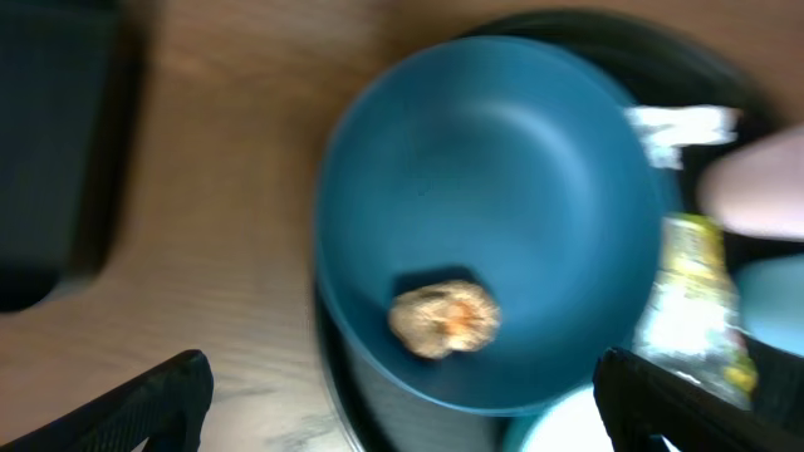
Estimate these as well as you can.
1. The round black tray near [673, 74]: still ahead of the fingertips after they advance 14 cm in the direction they face? Yes or no?
yes
2. The blue plate near [493, 186]: still ahead of the fingertips after they advance 39 cm in the direction they face? Yes or no?
no
3. Compute the lateral displacement of the round black tray near [673, 74] from the center of the fingertips. Report lengths in cm.
right by 20 cm
4. Which way, and how far, should the hand shift sideways to be centered on the blue plate near [493, 186], in cm?
right by 6 cm
5. What's the vertical misalignment between the gripper heading and the round black tray near [673, 74], seen in the wrist cam, in cm?
up by 4 cm
